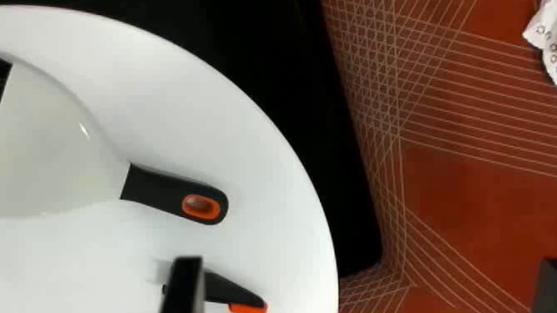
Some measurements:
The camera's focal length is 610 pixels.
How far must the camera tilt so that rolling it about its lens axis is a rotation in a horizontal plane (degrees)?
Approximately 14 degrees
